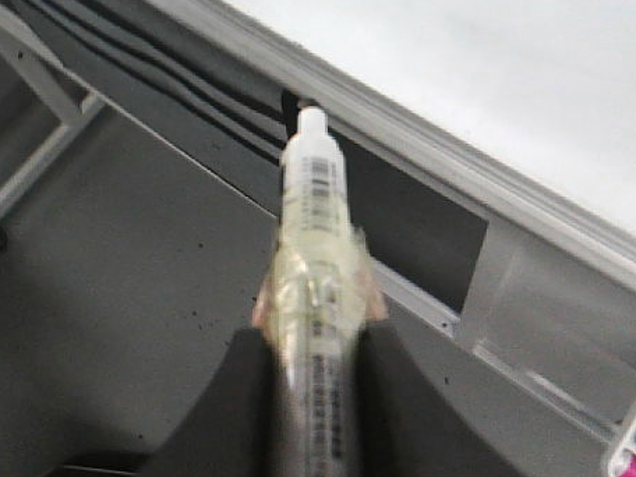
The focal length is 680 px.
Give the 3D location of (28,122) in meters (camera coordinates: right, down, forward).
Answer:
(-0.544, -0.219, 1.278)

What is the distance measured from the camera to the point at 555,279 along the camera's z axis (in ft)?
1.315

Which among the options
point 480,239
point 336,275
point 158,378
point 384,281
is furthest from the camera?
point 158,378

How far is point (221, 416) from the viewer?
0.283 ft

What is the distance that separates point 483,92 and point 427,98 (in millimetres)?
23

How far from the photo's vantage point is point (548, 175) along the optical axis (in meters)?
0.251

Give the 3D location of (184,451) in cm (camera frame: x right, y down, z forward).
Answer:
(-1.5, 2.4, 7.9)

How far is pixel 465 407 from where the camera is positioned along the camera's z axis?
1.082 m

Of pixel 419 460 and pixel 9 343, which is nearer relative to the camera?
pixel 419 460

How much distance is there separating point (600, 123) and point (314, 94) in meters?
0.118

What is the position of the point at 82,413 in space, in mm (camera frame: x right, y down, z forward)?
(-386, 286, 1151)

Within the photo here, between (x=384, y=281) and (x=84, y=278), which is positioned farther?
(x=84, y=278)

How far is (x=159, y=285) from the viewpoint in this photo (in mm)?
1203

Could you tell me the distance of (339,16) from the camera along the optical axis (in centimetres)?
26.9

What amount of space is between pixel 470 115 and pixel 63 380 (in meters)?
1.074

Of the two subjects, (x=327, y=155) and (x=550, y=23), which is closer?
(x=327, y=155)

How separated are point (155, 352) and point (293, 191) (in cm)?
108.3

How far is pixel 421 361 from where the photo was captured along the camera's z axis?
3.633 feet

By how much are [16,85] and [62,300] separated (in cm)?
39.3

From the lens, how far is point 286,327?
11.1 cm

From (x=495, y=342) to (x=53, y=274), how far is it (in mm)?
891

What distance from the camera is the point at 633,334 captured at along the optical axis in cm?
40.4

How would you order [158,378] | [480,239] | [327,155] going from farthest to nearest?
[158,378], [480,239], [327,155]
